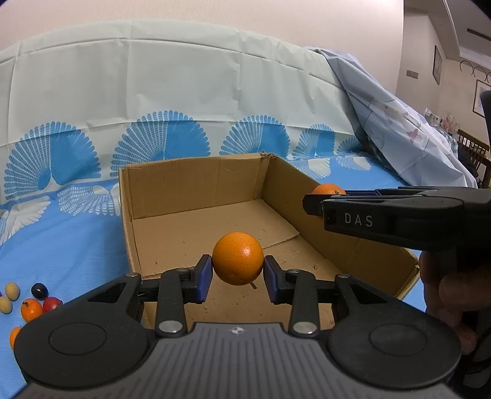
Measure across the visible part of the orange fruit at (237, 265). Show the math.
Physical span ~ 3.6 cm
Edges: (237, 232), (237, 285)
Apparent span = 285 - 232 = 53 px
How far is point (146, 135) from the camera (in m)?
0.51
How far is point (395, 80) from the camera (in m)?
1.40
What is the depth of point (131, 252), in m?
0.19
